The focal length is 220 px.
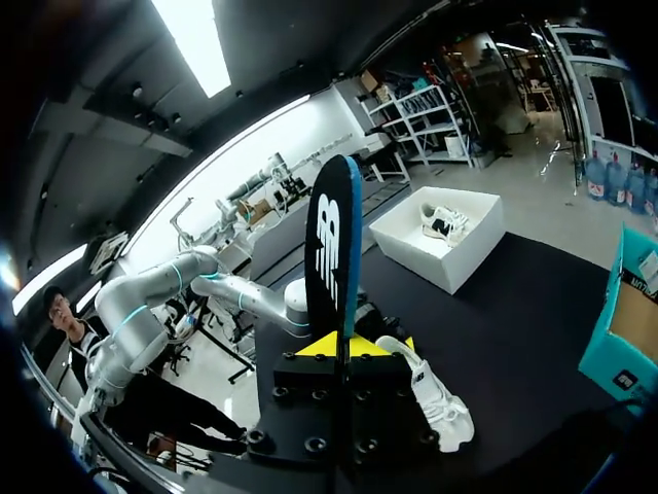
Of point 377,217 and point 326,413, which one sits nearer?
point 326,413

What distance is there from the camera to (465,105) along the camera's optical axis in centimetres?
220.6

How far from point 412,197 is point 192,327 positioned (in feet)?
6.327

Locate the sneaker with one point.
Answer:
[437,396]

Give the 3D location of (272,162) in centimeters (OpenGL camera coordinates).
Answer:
(-53.0, 67.5, -143.9)

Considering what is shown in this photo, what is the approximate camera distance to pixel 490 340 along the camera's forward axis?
1.219 feet

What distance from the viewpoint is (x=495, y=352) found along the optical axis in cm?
34.4

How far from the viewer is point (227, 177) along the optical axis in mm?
3988

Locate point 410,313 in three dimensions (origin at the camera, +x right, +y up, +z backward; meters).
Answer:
(0.185, -0.168, -0.569)

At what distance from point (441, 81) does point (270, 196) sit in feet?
12.437

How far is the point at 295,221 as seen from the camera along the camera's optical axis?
2.096m

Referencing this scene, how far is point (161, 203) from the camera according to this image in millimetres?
3431

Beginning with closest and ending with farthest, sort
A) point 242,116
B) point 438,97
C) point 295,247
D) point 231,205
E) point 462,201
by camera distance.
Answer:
point 462,201 → point 231,205 → point 295,247 → point 438,97 → point 242,116

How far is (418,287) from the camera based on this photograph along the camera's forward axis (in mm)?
625

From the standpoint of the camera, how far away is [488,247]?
540 millimetres

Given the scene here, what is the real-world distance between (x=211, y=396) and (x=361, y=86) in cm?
643.5

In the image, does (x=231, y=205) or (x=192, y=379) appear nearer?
(x=231, y=205)

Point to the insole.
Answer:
[331,257]

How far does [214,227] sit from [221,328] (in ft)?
7.503
